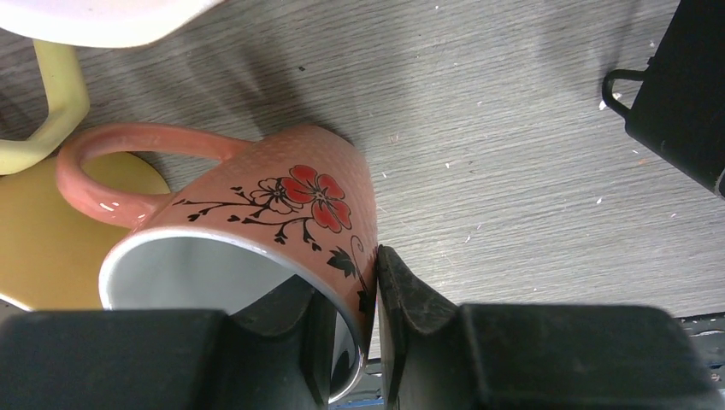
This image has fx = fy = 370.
the pink mug at x=282, y=162 observed depth (mm) ... 123
distance the surface at x=285, y=196 to the pink mug at x=282, y=162 (mm) ... 22
the surface at x=122, y=98 depth value (mm) ... 180
sensor-to-yellow mug at x=51, y=231 distance (mm) ... 135
estimated 3D distance, the surface at x=440, y=303 to the yellow mug at x=51, y=231 (mm) ... 143
the surface at x=433, y=196 depth (mm) ... 213
closest to lens, the surface at x=446, y=89 or the surface at x=440, y=303 ... surface at x=440, y=303
